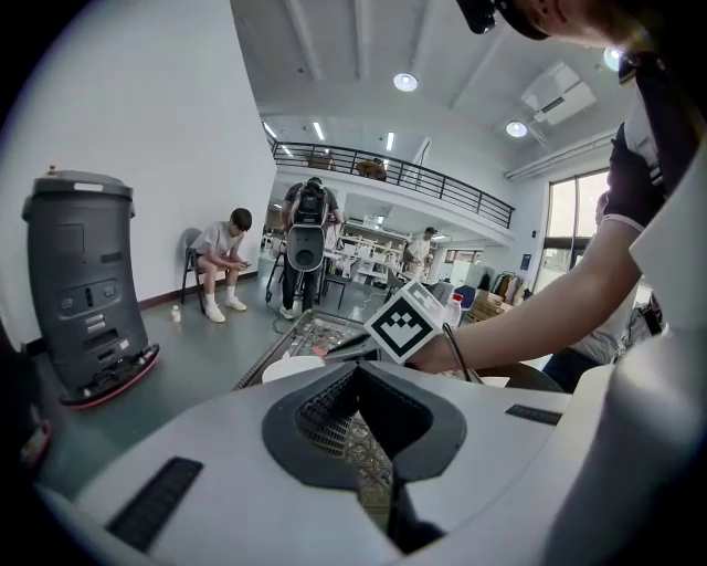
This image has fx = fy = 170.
Estimate the camera's range to the plate near (289, 368). (in feet)
1.0 ft.
From the camera's point of view, is the point at (346, 310) or the point at (475, 197) farther away?
The point at (475, 197).
Distance of the point at (210, 290) from the lens? (in feet)
4.1 ft.
Depth reading at the point at (287, 170)? (in feet)
12.6 ft.
what is distance of the point at (411, 196) to the camera
(in feet)
12.6 ft.
Which one is less deep in the scene, the point at (476, 257) or the point at (218, 251)?
The point at (218, 251).
